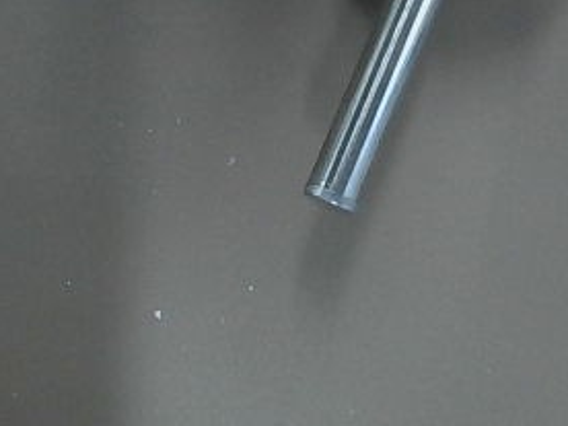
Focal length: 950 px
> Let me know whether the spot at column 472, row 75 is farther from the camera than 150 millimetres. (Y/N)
Y
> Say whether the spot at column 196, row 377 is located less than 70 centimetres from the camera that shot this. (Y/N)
Y
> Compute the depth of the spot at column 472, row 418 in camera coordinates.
The spot at column 472, row 418 lies at roughly 37.0 centimetres from the camera.
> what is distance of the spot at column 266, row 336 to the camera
The spot at column 266, row 336 appears at a camera distance of 36.5 centimetres.
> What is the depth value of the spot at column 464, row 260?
The spot at column 464, row 260 lies at roughly 36.7 centimetres from the camera.
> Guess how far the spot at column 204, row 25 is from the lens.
The depth of the spot at column 204, row 25 is 35.9 centimetres.
